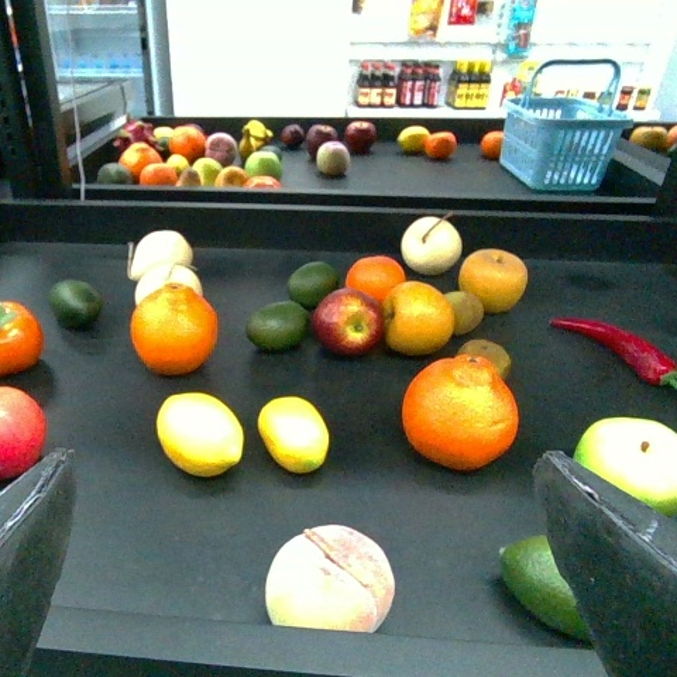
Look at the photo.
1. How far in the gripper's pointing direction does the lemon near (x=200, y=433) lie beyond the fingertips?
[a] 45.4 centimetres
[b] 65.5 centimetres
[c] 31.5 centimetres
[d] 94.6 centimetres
[c] 31.5 centimetres
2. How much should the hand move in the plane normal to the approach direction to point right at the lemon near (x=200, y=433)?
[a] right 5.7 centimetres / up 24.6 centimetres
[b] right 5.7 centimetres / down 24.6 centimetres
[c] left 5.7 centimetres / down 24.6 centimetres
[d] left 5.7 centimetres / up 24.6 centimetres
[c] left 5.7 centimetres / down 24.6 centimetres
